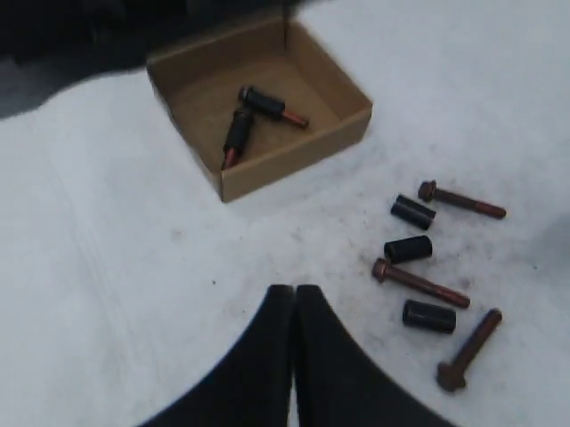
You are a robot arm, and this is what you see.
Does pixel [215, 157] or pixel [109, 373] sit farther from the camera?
pixel [215, 157]
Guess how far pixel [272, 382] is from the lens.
approximately 0.073 meters
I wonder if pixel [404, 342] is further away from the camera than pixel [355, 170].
no
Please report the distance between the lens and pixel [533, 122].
approximately 0.456 meters
